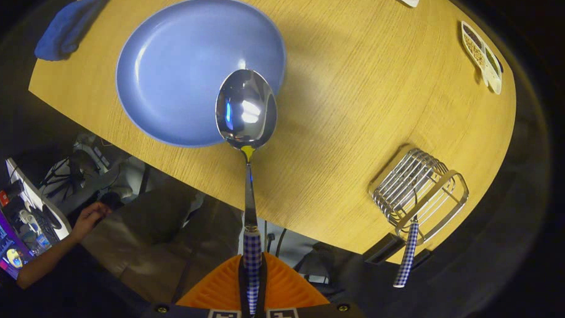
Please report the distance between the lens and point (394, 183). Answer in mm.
241 millimeters.
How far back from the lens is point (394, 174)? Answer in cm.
About 24.0 centimeters.
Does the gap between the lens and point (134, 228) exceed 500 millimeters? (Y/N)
N
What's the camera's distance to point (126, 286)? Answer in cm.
Its depth is about 16.1 centimeters.
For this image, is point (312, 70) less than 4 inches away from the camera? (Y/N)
N
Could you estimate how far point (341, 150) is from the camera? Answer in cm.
About 24.6 centimeters from the camera.
